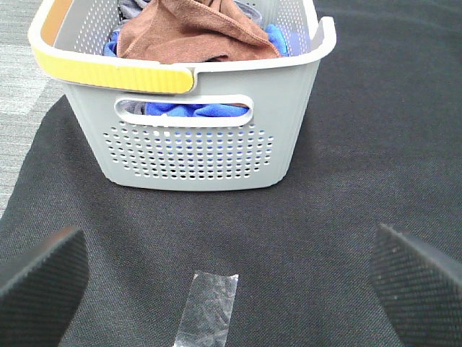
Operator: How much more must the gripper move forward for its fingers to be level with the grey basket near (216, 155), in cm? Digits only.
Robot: 24.1
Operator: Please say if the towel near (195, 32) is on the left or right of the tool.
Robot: left
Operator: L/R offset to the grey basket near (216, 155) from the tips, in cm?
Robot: left 1.0
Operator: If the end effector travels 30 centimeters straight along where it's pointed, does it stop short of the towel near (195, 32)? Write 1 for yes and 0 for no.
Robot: 1
